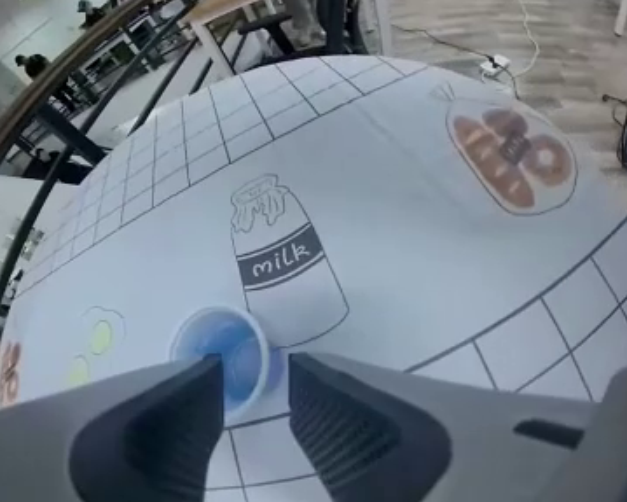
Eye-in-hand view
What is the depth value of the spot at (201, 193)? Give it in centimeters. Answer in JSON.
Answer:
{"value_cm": 33.1}
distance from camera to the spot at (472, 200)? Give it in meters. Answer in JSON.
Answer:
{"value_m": 0.241}
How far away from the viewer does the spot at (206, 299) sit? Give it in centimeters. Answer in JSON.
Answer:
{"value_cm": 26.1}
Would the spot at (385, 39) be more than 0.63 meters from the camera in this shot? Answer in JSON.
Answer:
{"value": true}
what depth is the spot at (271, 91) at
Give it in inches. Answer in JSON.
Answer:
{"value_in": 15.6}
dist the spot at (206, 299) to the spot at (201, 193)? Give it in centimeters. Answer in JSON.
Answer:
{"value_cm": 15.5}
